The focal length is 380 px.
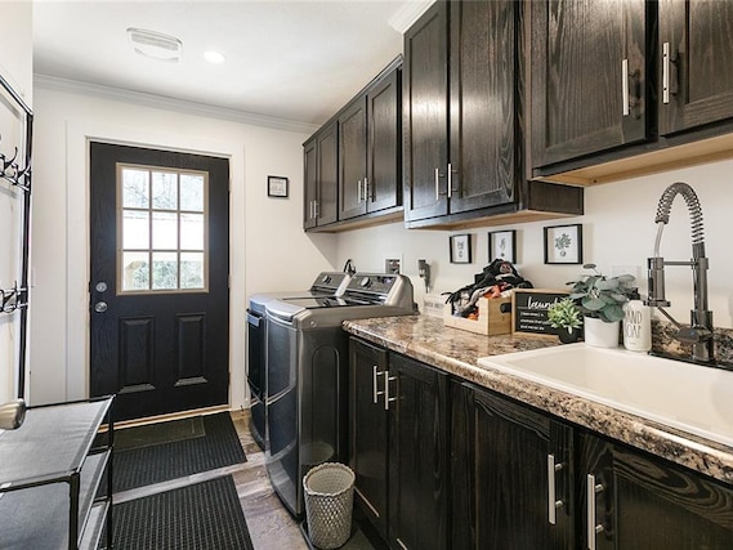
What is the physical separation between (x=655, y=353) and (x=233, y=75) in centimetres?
273

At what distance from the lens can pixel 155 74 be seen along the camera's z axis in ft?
8.41

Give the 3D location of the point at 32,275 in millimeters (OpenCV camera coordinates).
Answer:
(-2200, 1, 2600)

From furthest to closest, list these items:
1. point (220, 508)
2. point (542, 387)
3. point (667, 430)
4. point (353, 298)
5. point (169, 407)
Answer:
point (169, 407)
point (353, 298)
point (220, 508)
point (542, 387)
point (667, 430)

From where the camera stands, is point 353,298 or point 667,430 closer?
point 667,430

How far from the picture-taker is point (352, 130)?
2451 mm

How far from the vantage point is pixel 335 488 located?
180 centimetres

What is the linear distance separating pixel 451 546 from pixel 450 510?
11cm

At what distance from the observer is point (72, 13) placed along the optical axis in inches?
76.8

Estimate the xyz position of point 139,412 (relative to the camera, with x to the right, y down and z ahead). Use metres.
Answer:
(-1.69, 1.03, 2.91)

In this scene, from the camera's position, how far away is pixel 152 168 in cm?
295

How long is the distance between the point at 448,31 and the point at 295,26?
2.89 ft

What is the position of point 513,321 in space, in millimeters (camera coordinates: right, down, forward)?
(578, 182, 1463)

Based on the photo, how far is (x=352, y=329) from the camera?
5.82ft

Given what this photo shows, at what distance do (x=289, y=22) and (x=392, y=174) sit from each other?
933 mm

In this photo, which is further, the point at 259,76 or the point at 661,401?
the point at 259,76

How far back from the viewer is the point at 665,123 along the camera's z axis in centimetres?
89

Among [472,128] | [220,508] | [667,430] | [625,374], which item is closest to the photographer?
[667,430]

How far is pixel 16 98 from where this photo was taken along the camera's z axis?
64.3 inches

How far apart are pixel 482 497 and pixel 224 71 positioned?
8.89 ft

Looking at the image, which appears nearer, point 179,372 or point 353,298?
point 353,298

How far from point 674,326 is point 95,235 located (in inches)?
131

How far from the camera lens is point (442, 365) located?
1157 millimetres
